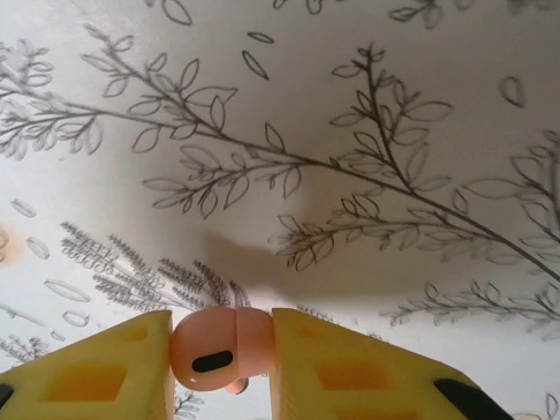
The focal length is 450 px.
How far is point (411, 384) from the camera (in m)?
0.062
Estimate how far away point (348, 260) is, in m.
0.090
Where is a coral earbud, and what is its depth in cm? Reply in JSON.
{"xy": [220, 347], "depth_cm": 8.3}
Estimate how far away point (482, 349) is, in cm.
10.0
